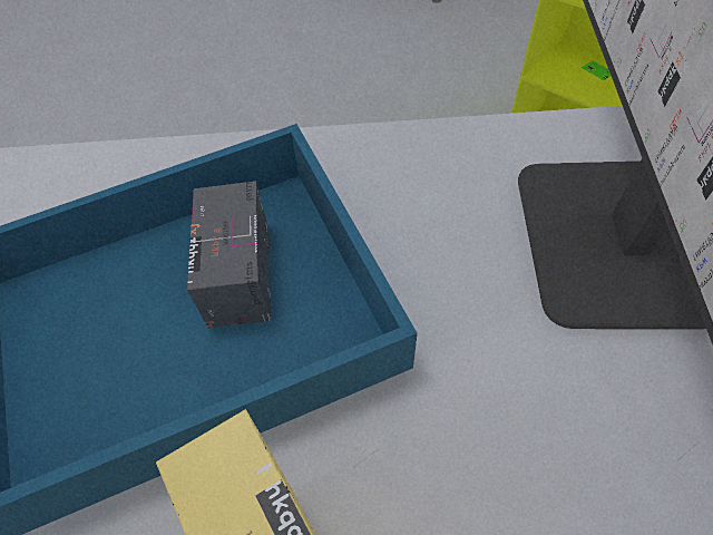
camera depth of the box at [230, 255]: 0.530 m.
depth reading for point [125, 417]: 0.524 m.
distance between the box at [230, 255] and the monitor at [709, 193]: 0.401 m.
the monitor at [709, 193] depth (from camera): 0.432 m.
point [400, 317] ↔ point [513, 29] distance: 2.251 m.
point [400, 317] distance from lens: 0.494 m.
